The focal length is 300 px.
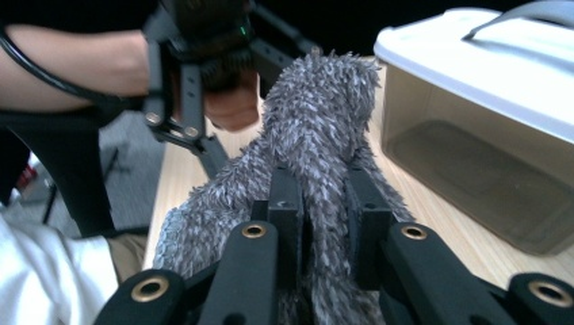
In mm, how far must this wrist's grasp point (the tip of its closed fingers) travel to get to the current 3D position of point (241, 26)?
126

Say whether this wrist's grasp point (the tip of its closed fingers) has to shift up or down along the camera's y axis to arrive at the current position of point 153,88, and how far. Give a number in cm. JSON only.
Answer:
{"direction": "up", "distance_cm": 4.7}

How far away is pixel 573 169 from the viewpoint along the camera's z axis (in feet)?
1.006

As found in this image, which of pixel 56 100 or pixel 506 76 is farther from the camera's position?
pixel 56 100

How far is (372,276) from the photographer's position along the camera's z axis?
2.93 inches

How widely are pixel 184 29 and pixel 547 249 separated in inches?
13.09

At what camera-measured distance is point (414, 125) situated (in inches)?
15.17

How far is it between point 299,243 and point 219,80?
0.161 metres

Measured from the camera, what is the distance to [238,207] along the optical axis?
0.093 m

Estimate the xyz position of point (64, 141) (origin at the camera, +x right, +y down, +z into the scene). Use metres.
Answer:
(-0.301, -0.028, 0.395)

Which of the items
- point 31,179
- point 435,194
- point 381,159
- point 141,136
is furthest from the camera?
point 141,136

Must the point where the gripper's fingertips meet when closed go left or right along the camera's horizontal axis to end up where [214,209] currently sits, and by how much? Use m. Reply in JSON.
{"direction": "left", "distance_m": 0.031}

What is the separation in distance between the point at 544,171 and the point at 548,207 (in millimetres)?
57

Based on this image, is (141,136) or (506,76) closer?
(506,76)

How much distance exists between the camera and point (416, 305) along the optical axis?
0.052 metres

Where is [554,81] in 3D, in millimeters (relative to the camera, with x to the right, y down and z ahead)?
(188, -57, 205)

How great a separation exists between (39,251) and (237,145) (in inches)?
9.29

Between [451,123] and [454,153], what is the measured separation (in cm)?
6.3

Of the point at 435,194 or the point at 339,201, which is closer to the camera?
the point at 339,201

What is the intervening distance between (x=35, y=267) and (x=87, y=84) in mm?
187

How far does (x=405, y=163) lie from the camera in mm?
338

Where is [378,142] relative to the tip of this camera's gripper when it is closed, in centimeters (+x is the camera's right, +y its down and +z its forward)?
(10.7, -3.1, 26.0)

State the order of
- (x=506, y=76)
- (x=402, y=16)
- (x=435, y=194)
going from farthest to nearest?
(x=402, y=16) > (x=435, y=194) > (x=506, y=76)

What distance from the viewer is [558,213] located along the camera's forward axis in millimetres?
279

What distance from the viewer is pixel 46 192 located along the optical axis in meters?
1.226

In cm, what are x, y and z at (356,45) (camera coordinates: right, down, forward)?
(14.1, -23.6, 59.2)

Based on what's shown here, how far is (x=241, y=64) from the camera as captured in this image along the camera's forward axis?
189mm
